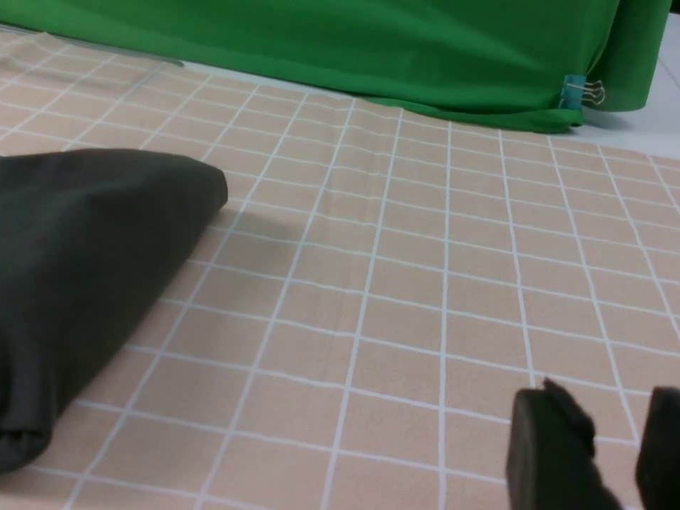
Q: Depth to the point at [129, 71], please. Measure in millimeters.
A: about 649 mm
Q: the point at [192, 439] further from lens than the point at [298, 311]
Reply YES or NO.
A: NO
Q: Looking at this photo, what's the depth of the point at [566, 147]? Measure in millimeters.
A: about 619 mm
